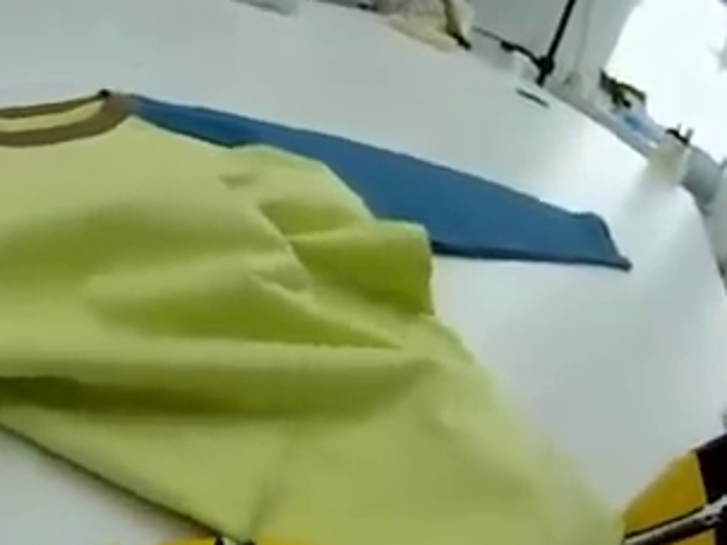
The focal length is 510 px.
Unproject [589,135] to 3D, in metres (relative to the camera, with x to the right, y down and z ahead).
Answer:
(0.564, -0.333, 1.133)

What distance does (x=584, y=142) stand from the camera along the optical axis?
0.981 meters

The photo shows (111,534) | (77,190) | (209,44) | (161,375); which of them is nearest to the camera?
(111,534)

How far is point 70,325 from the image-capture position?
0.432ft

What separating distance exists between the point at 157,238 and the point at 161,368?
0.179ft

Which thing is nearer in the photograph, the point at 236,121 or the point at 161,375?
the point at 161,375

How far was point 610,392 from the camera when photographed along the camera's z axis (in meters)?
0.257

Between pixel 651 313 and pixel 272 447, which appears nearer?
pixel 272 447

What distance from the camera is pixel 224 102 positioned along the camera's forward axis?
1.187 ft

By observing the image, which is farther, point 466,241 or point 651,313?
point 651,313

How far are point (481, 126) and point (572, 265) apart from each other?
30.5 centimetres

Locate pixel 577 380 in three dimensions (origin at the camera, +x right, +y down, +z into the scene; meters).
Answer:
(0.115, 0.053, 0.249)

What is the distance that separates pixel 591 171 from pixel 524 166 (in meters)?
0.262

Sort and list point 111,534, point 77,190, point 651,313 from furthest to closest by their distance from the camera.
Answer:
point 651,313, point 77,190, point 111,534

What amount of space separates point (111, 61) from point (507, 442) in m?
0.409

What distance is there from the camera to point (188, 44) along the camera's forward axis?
1.569 ft

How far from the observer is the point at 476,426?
154 mm

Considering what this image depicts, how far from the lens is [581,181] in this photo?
637mm

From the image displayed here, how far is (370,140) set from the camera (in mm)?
405

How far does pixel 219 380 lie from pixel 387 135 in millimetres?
338

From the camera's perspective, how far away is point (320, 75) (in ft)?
1.732

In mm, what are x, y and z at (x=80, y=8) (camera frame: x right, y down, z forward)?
(-336, -351, 515)

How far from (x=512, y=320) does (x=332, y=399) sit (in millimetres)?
149
